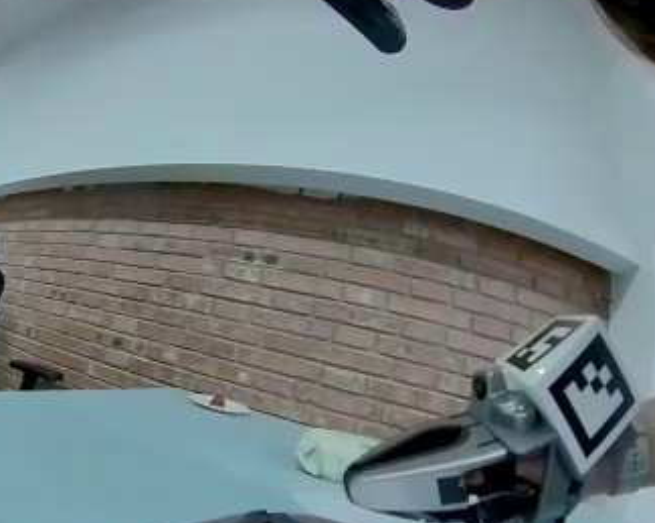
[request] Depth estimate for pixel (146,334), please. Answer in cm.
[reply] It's about 81.9 cm away.
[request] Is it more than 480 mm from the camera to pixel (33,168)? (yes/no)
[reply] yes
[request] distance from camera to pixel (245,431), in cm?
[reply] Depth: 47.8 cm.
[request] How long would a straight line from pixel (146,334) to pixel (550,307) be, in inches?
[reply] I get 48.3 in.
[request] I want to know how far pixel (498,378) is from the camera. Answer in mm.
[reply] Close to 201 mm.
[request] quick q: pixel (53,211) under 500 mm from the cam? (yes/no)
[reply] no
